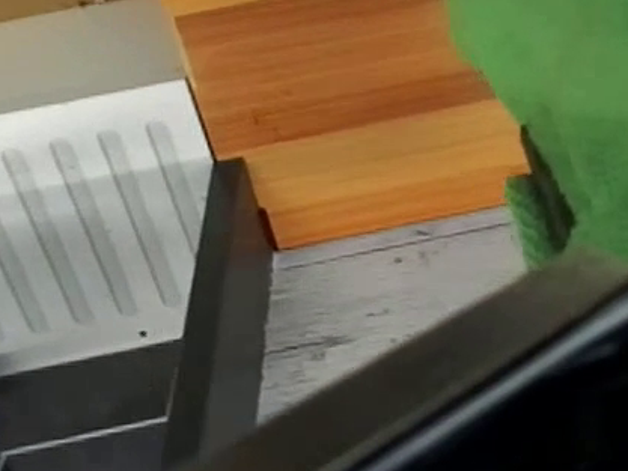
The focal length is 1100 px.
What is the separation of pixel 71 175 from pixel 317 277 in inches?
4.02

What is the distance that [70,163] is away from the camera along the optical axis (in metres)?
0.459

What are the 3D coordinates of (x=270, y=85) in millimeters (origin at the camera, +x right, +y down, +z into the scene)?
(-16, -58, 436)

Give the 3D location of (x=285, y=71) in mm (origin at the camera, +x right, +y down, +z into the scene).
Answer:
(-11, -63, 432)

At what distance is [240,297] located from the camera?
16.35 inches

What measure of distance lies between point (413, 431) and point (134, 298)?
401 mm

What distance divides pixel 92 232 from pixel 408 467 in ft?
1.278

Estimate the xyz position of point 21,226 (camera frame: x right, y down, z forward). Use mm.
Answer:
(-111, -5, 475)

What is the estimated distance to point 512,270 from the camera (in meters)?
0.430

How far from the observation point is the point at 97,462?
0.467 metres

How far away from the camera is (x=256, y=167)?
456mm

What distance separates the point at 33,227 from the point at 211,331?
0.418 feet

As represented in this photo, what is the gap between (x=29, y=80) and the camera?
47.3 centimetres

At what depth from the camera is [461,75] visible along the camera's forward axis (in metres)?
0.429

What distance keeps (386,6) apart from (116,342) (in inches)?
7.49

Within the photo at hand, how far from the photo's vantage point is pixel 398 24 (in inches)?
16.51

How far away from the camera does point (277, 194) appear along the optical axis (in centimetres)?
46.3

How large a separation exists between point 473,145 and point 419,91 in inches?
1.30
